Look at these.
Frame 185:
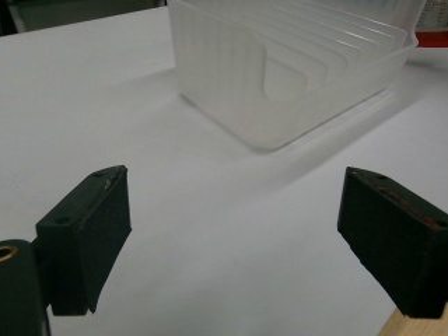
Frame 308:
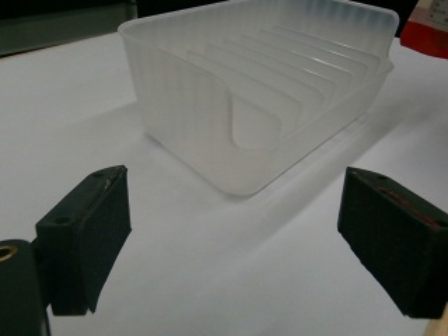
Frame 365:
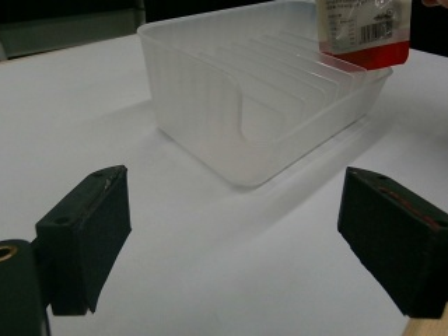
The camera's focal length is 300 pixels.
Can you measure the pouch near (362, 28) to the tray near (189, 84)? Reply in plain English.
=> The straight-line distance between the pouch near (362, 28) and the tray near (189, 84) is 190mm.
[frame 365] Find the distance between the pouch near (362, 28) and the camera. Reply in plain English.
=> The camera sees the pouch near (362, 28) at a depth of 295mm.
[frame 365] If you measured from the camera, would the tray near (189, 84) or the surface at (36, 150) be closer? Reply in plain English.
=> The tray near (189, 84) and the surface at (36, 150) differ in depth, and the closer of them is the tray near (189, 84).
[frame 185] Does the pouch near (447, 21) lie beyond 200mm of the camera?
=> yes
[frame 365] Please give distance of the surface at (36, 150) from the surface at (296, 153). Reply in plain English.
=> The distance of the surface at (36, 150) from the surface at (296, 153) is about 224mm.
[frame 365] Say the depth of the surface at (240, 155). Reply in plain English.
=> The distance from the camera to the surface at (240, 155) is 216mm.
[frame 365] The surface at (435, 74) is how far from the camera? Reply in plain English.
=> The camera sees the surface at (435, 74) at a depth of 463mm.
